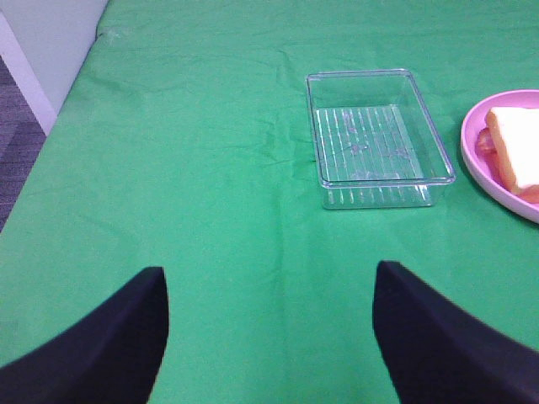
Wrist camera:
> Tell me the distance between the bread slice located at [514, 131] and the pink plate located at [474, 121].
54 mm
